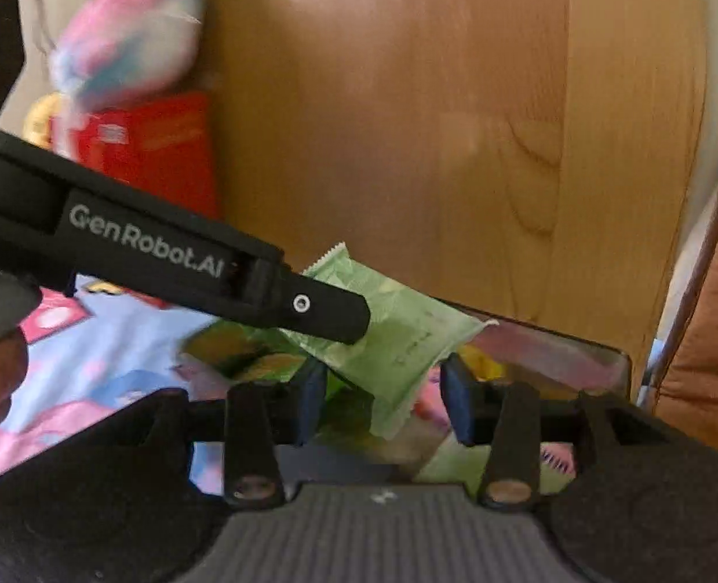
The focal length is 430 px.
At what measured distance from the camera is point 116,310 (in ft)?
1.26

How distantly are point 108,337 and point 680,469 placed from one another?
1.320 ft

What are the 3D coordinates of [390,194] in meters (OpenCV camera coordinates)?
(0.025, -0.077, 0.336)

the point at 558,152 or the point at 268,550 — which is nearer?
the point at 268,550

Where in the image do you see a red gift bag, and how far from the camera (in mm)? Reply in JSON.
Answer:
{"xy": [155, 145], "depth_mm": 336}

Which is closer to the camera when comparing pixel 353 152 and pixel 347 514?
pixel 347 514

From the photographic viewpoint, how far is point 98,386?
0.29 metres

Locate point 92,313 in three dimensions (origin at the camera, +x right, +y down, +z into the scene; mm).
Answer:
(-268, 26, 377)

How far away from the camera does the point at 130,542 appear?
0.143ft

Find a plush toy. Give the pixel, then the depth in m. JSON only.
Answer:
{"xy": [126, 40], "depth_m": 0.276}

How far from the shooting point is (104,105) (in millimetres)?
314

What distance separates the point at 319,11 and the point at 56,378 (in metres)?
0.36

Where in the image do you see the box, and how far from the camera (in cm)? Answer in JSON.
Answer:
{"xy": [566, 353], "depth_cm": 20.5}

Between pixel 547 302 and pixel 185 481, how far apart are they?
0.30 metres

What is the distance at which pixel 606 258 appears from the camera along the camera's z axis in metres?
0.27

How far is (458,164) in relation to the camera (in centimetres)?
29.1

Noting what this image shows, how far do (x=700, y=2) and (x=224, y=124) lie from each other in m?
0.42

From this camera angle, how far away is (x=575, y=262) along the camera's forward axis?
0.28 meters

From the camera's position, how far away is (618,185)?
233 mm

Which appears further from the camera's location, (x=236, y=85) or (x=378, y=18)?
(x=236, y=85)
